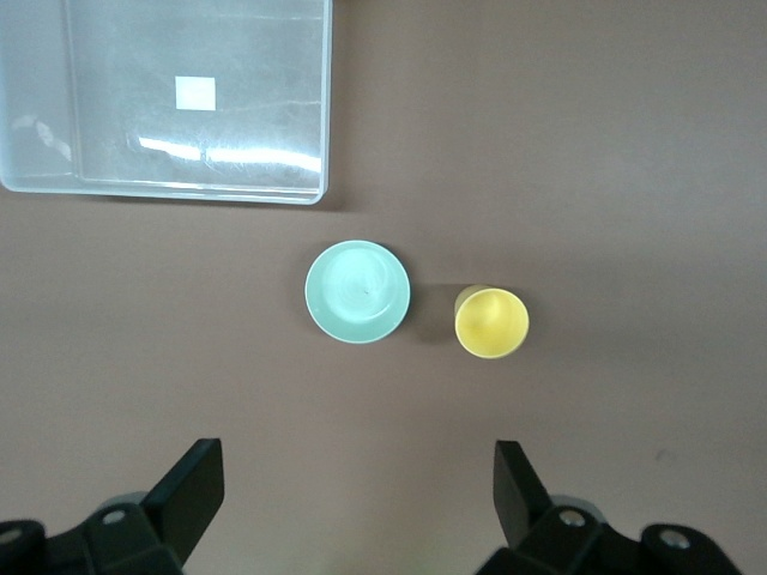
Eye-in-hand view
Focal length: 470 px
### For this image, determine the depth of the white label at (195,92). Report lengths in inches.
~20.8 in

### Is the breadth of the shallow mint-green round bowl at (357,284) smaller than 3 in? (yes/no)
No

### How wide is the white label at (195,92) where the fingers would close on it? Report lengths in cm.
~4.4 cm

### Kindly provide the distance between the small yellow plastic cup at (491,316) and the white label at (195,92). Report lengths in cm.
~42.7 cm

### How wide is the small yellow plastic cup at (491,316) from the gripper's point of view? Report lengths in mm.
~86 mm

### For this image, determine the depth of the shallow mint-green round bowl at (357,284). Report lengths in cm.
~56.9 cm

